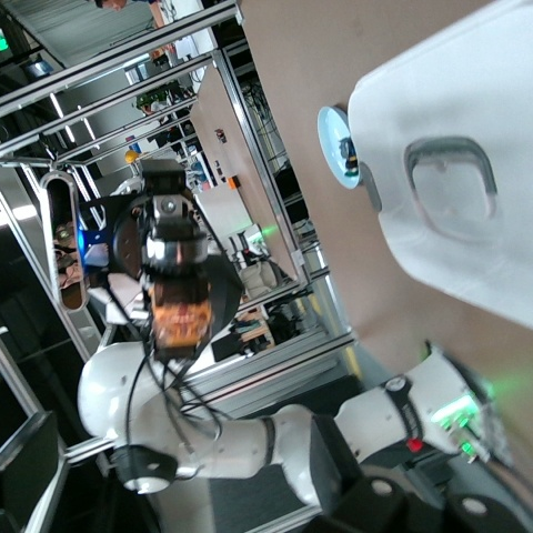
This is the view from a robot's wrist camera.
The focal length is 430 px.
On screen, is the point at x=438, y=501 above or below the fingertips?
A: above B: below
B
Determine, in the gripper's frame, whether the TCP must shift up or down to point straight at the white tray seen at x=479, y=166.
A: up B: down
A
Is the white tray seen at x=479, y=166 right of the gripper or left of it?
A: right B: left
A
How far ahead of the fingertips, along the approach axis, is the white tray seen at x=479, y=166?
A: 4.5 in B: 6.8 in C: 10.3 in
B
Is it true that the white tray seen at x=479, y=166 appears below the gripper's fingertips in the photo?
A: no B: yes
A
